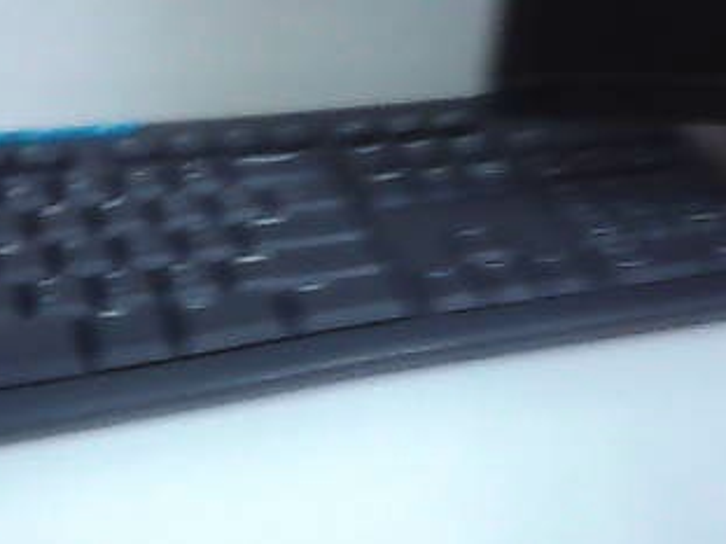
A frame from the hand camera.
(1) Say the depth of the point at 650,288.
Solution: around 342 millimetres
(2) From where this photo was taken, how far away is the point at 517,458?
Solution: around 304 millimetres
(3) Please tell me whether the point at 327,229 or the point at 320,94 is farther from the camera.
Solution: the point at 320,94
